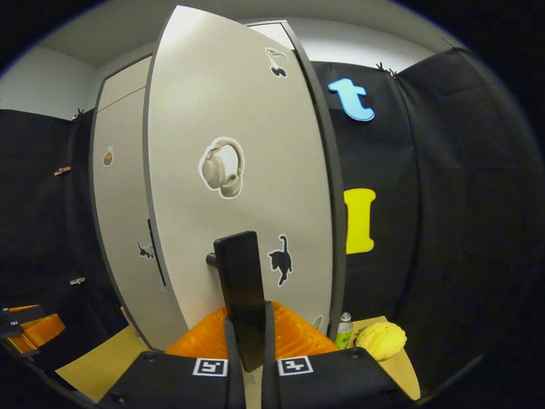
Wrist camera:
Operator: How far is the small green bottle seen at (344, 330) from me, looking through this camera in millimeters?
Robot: ~274 mm
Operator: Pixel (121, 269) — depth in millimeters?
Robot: ~234 mm
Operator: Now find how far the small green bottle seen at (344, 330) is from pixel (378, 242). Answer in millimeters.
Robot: ~339 mm
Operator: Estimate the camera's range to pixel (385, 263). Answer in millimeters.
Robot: ~540 mm
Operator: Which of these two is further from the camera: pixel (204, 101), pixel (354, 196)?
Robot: pixel (354, 196)
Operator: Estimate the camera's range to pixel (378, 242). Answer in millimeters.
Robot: ~532 mm
